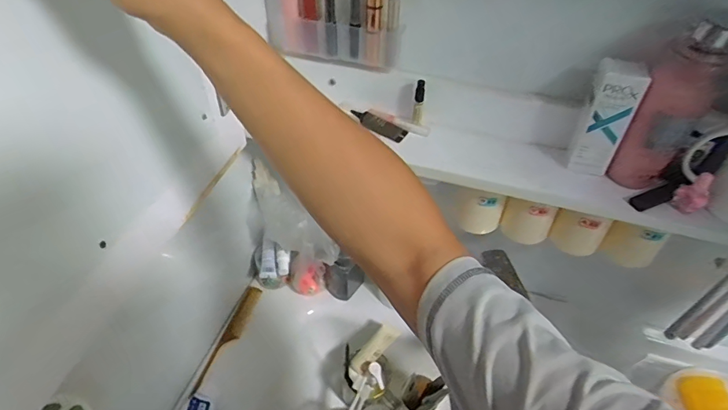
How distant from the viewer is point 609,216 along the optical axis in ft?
1.607

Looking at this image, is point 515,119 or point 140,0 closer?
point 140,0

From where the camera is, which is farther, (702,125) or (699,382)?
(699,382)

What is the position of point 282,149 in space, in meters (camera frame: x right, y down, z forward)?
(-0.054, -0.036, 0.284)

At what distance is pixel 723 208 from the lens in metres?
0.452

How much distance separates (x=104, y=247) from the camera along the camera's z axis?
364 mm

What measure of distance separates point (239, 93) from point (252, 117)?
1.7 centimetres

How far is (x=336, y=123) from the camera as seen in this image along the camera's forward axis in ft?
0.945

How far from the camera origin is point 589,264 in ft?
2.335

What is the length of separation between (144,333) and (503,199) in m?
0.520

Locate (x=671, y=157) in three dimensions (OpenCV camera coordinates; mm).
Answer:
(331, -51, 467)

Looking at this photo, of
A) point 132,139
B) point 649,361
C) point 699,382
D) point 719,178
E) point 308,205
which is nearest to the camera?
point 308,205

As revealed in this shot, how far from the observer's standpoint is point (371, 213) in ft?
0.979

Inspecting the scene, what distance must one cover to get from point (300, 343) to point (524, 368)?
0.621m

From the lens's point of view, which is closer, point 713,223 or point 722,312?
point 713,223

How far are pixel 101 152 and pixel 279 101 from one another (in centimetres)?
17.5

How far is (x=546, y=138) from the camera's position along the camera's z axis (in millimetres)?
526

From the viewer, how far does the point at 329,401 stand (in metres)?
0.791

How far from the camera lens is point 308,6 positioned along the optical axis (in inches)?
20.52

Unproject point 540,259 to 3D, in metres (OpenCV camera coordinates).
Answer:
(0.305, 0.094, 0.751)

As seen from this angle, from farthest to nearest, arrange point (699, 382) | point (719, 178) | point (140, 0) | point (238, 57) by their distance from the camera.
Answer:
1. point (699, 382)
2. point (719, 178)
3. point (238, 57)
4. point (140, 0)

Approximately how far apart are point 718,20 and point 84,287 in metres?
0.561

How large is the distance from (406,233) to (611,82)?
11.75 inches
